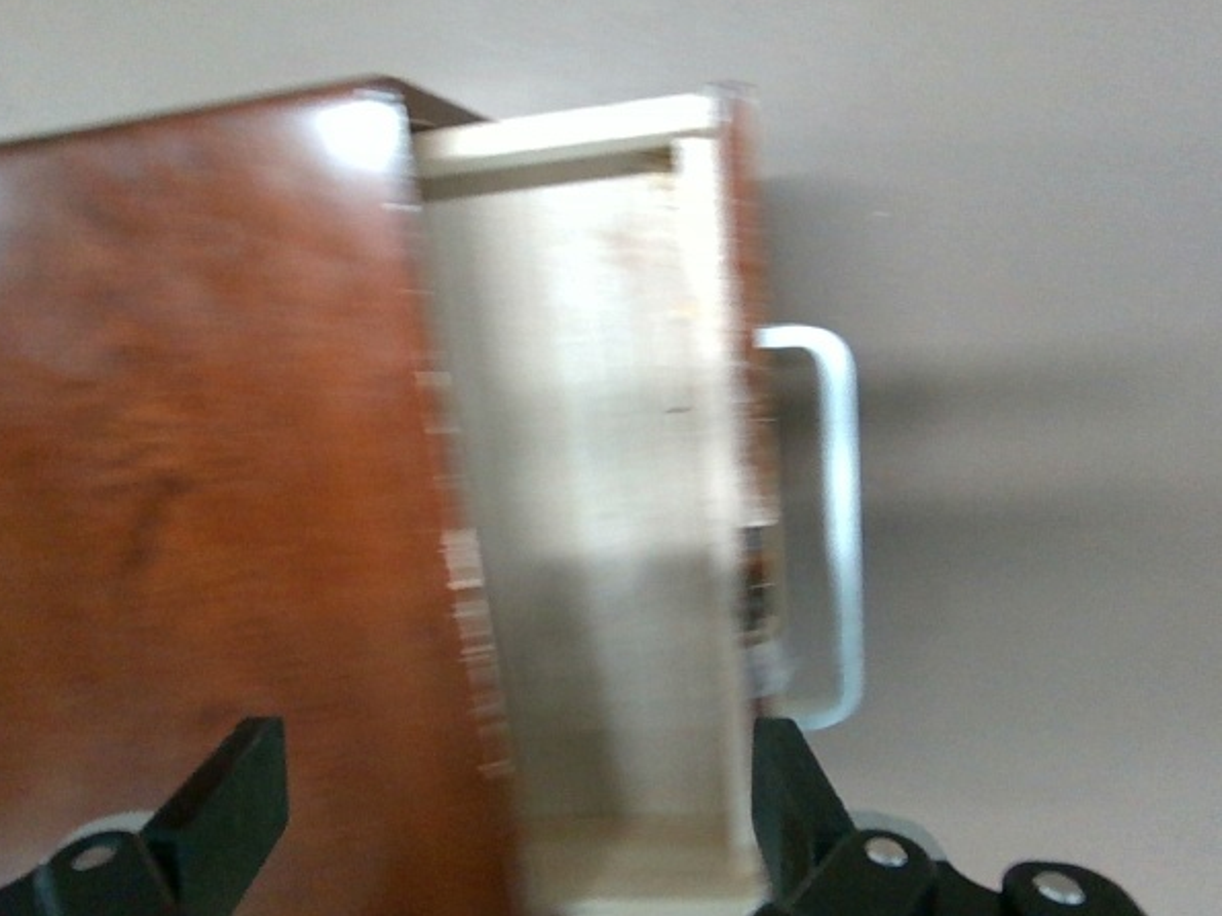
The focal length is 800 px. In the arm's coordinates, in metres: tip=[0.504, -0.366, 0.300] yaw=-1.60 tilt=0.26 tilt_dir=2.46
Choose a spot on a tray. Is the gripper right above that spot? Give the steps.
Tray: at (596, 489)
Going straight down, the gripper lands at: (614, 461)
Gap right in the picture ≈ -0.007 m
Gap up in the picture ≈ -0.013 m
Picture right, in the arm's axes = (cos(yaw), sin(yaw)) = (cos(-1.60), sin(-1.60)) = (-0.029, -1.000)
Picture up, in the arm's axes = (-sin(yaw), cos(yaw)) = (1.000, -0.029)
Move = gap right * picture right + gap up * picture up = -0.007 * (-0.029, -1.000) + (-0.013) * (1.000, -0.029) = (-0.013, 0.007) m
Goal = tip + move = (0.504, -0.366) + (-0.013, 0.007) = (0.491, -0.359) m
Length of the move = sqrt((-0.013)^2 + 0.007^2) = 0.015 m
Lined up (within 0.02 m)? 0.015 < 0.02, so yes
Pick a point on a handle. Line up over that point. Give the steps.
Handle: at (832, 530)
Going straight down, the gripper lands at: (614, 461)
Gap right in the picture ≈ 0.112 m
Gap up in the picture ≈ -0.079 m
Picture right, in the arm's axes = (cos(yaw), sin(yaw)) = (cos(-1.60), sin(-1.60)) = (-0.029, -1.000)
Picture up, in the arm's axes = (-sin(yaw), cos(yaw)) = (1.000, -0.029)
Move = gap right * picture right + gap up * picture up = 0.112 * (-0.029, -1.000) + (-0.079) * (1.000, -0.029) = (-0.082, -0.110) m
Goal = tip + move = (0.504, -0.366) + (-0.082, -0.110) = (0.422, -0.476) m
Length of the move = sqrt((-0.082)^2 + (-0.110)^2) = 0.137 m
Lined up already (within 0.02 m)? 0.137 >= 0.02, so no
